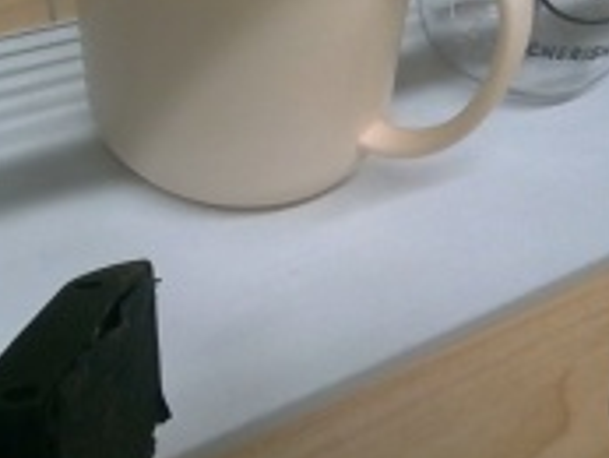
Is point column 526, row 121 nearer than 10 cm to the camera or not? Write 1 for yes and 0 for no.
=> 0
Of point column 36, row 392 and point column 286, row 100, which sits deeper in the scene?
=> Point column 286, row 100.
How far is point column 526, row 121 to point column 286, row 248?
=> 9.5 cm.
In this picture, how far from the camera is point column 487, row 332?
=> 21.1 cm.
How far away does point column 255, row 146 sit from the point where this was shot?
=> 18.9 cm.
